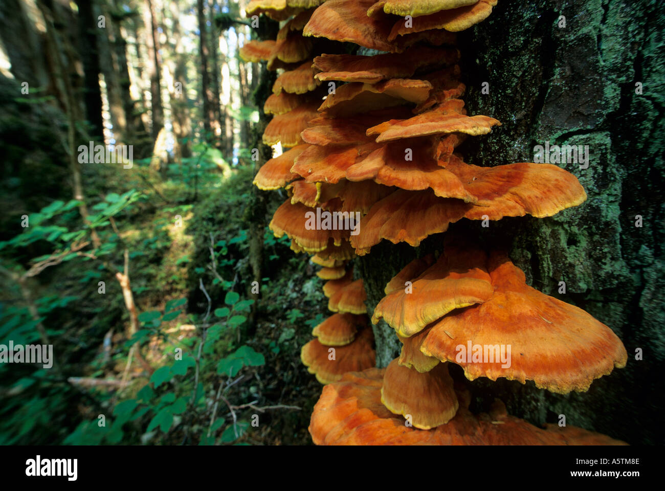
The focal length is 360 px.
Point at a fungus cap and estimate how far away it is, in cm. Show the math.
Pixel: (380, 426)
Edges: (314, 408), (622, 442)
Span in the image = √((622 - 314)² + (442 - 408)²) = 310 px
Physical span ≈ 32.4 cm
Depth = focal length × physical span / span in the image = 360 × 32.4 / 310 = 37.6 cm
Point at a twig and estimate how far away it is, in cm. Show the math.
Pixel: (203, 339)
Edges: (193, 404), (203, 281)
Span in the image = √((203 - 193)² + (404 - 281)²) = 123 px
Physical span ≈ 27.8 cm
Depth = focal length × physical span / span in the image = 360 × 27.8 / 123 = 81.4 cm
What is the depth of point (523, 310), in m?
0.31
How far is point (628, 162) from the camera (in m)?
0.32
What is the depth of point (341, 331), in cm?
59.6
